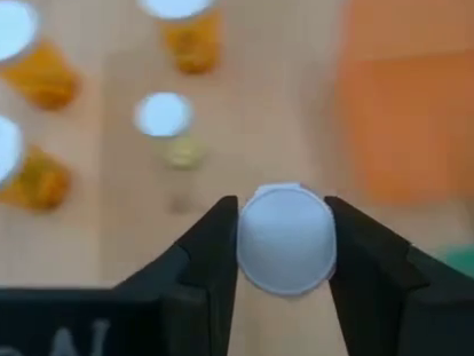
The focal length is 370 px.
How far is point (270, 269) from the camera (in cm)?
8.7
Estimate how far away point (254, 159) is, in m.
0.247
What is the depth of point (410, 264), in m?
0.068
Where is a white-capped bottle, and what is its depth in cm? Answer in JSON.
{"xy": [286, 238], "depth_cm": 8.9}
